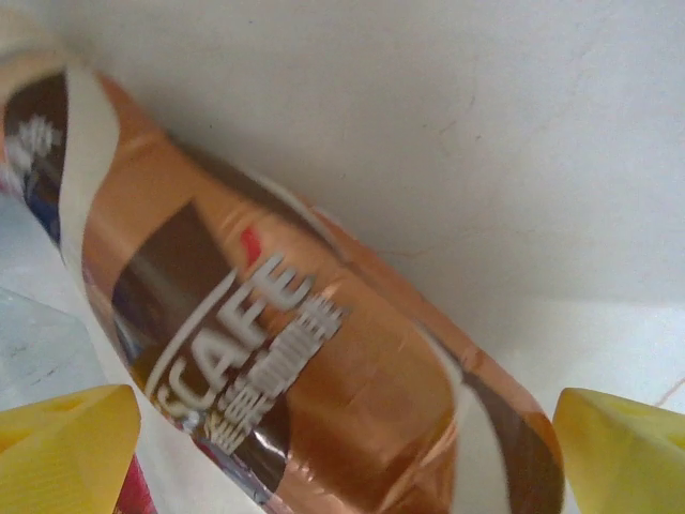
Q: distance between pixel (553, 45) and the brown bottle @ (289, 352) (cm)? 9.2
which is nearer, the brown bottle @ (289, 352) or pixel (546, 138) brown bottle @ (289, 352)
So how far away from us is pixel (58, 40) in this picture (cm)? 11.3
